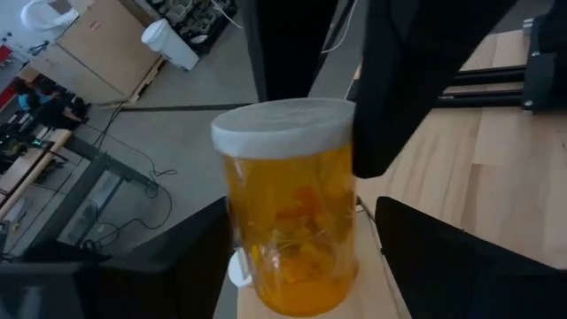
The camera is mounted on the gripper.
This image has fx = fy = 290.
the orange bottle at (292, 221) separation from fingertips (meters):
0.034
